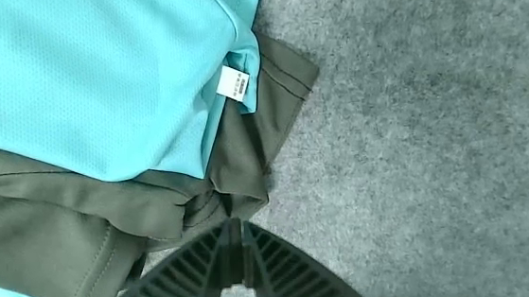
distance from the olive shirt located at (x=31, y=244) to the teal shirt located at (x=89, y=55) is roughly 3.3 inches
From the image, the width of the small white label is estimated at 0.5 inches.
